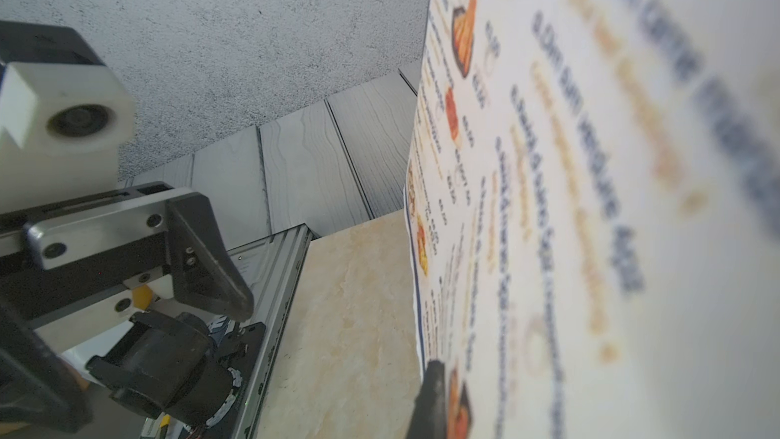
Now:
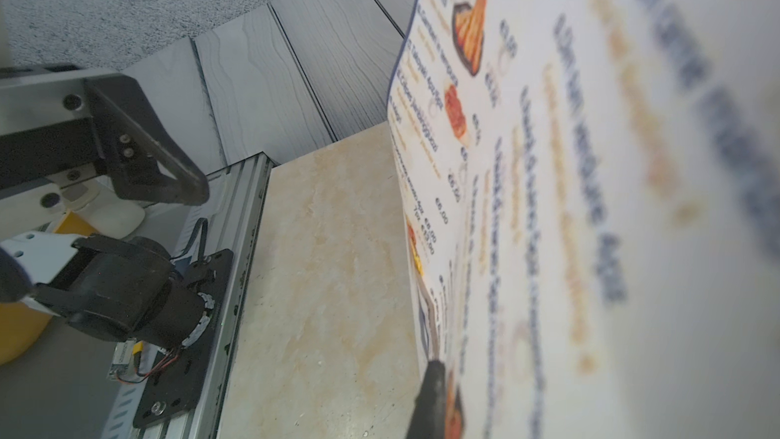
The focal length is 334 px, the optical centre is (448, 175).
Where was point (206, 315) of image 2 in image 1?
[232, 394]
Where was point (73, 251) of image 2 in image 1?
[129, 325]
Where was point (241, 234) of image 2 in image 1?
[275, 307]
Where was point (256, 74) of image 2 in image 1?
[307, 157]
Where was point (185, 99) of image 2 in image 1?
[244, 175]
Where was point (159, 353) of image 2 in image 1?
[184, 430]
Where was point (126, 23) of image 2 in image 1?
[207, 113]
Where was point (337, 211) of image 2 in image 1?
[367, 294]
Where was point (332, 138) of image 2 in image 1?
[369, 215]
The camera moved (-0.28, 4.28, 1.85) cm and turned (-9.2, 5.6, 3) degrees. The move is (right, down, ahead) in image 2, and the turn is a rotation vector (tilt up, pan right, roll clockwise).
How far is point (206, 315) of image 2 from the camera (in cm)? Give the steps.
Same point in image 1: (232, 394)
Lens distortion: small, but non-square pixels can throw off triangulation
Depth by eye: about 41.3 cm
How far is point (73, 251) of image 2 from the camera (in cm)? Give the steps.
Same point in image 1: (129, 325)
Lens distortion: small, but non-square pixels can throw off triangulation
Depth by eye: about 31.5 cm
